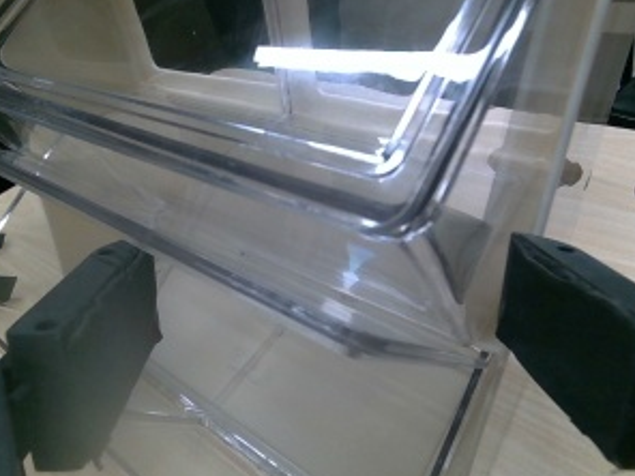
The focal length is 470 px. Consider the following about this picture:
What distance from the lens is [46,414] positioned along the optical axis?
65 millimetres

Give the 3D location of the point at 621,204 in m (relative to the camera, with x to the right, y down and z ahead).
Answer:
(0.221, -0.024, 0.352)

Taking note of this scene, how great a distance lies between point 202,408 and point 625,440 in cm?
23.3

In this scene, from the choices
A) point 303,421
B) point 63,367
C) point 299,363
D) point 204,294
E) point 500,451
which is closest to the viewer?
point 63,367

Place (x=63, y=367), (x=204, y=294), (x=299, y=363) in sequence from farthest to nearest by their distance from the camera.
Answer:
(x=204, y=294) → (x=299, y=363) → (x=63, y=367)

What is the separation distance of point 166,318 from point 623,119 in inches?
37.62

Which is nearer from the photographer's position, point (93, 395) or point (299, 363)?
point (93, 395)

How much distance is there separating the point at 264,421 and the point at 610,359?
0.213 m

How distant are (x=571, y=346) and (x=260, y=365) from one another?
0.223 meters

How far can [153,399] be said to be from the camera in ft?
0.898

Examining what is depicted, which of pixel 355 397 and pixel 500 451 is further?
pixel 355 397

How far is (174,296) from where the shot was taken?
333mm

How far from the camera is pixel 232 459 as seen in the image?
0.796 feet

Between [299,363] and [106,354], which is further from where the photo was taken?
[299,363]

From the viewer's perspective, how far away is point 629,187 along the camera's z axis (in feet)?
1.196

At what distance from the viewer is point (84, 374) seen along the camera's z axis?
2.67 inches

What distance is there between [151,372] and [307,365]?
0.100 meters

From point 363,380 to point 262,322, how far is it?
0.077 meters

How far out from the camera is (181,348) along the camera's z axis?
0.298 m

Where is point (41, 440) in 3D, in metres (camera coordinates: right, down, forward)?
(-0.040, 0.030, 0.065)

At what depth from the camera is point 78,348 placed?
66 millimetres

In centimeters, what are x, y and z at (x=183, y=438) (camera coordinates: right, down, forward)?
(-7.4, 11.1, 25.4)

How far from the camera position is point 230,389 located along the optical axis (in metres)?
0.272
